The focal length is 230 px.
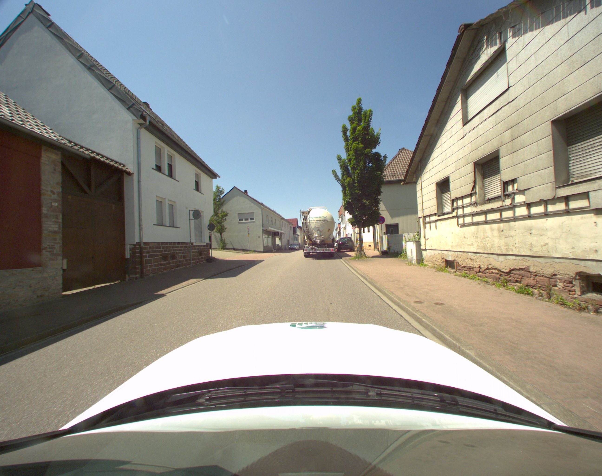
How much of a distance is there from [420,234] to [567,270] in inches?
232

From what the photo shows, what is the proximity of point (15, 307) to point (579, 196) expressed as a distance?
39.8 ft

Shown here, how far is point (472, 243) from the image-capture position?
6.46 m

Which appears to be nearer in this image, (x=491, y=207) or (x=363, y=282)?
(x=491, y=207)

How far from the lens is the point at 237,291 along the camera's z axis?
275 inches

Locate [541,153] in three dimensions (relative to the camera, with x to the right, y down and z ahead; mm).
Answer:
(4507, -1559, 4297)

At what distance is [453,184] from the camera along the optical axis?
7.26m

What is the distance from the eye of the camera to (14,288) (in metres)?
5.61

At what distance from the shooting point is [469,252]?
667 centimetres

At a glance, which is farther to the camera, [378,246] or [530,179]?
[378,246]

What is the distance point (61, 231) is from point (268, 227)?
25.4 m

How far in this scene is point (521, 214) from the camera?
4840 mm

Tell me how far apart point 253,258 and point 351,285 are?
51.5ft

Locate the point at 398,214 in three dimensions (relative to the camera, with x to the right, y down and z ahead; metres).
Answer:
(8.59, -2.04, 20.63)

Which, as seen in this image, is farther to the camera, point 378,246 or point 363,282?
point 378,246

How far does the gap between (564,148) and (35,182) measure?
40.4ft

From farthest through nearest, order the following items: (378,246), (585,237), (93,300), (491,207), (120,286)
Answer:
(378,246)
(120,286)
(93,300)
(491,207)
(585,237)

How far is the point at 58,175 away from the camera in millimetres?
6744

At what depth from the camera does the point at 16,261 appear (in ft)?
18.6

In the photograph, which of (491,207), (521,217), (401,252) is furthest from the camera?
(401,252)

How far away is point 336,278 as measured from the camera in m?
8.50

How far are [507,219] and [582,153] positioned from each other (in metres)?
1.71

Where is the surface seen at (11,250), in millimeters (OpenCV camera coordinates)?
(-7294, 350, 5600)
